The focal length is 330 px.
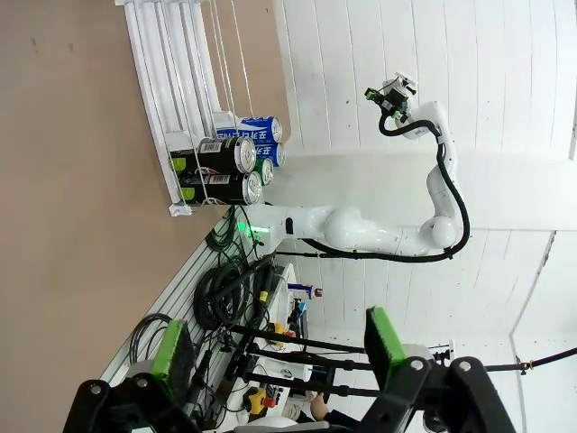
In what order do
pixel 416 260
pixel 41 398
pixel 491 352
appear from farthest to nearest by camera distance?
pixel 491 352 > pixel 416 260 > pixel 41 398

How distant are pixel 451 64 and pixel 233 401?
6.579ft

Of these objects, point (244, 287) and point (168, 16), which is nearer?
point (168, 16)

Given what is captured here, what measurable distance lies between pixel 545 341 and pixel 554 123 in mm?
2196

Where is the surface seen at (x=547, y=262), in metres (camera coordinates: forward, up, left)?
(1.986, -0.344, -2.077)

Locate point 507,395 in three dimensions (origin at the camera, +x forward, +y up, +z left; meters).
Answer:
(2.080, -1.533, -1.927)

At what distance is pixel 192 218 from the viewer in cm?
60.4

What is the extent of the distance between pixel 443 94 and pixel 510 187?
770 mm

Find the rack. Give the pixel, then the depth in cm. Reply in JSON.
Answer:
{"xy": [172, 54], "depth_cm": 49.1}

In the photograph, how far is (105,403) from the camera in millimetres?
83

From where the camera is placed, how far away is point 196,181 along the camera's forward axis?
0.514 meters

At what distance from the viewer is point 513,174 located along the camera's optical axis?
1.759 m

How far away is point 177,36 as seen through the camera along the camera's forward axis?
19.43 inches

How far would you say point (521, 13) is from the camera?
1.259 meters

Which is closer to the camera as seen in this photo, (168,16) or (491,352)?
(168,16)

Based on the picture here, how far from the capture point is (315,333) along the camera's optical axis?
3127mm

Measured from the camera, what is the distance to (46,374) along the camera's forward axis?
0.957 feet

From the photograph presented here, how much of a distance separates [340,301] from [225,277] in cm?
203.1
